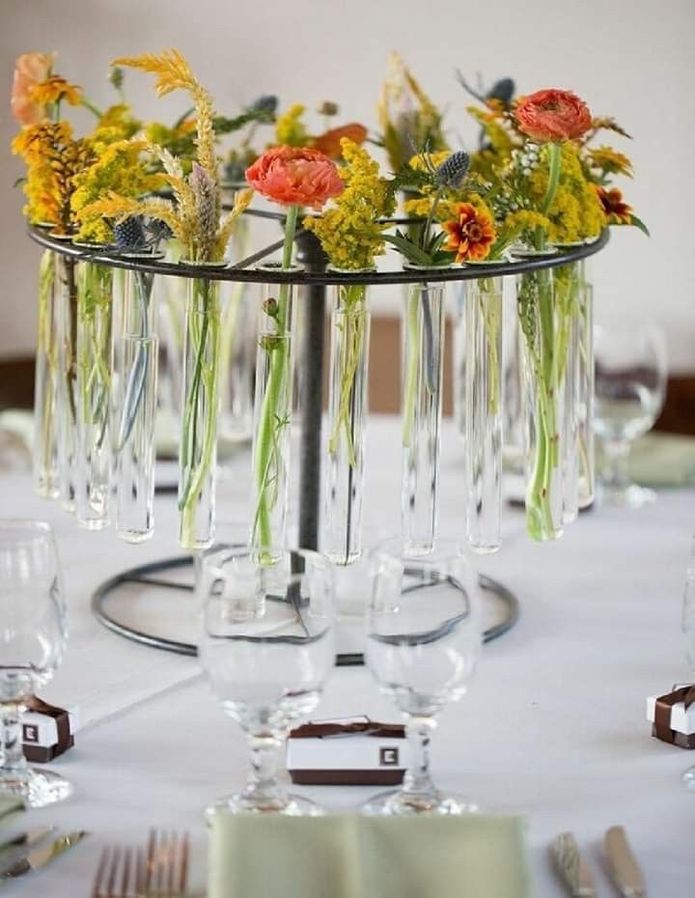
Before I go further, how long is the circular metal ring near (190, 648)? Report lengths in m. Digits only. 0.32
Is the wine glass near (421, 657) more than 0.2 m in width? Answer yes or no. No.
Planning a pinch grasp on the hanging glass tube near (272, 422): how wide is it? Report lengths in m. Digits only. 0.02
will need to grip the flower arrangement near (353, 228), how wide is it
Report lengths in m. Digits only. 0.42
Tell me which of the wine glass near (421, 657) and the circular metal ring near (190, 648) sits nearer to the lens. wine glass
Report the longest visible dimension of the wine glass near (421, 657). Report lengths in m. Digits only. 0.15
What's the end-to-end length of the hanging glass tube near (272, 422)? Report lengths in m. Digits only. 0.20
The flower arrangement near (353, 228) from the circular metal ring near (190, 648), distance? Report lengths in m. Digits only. 0.33
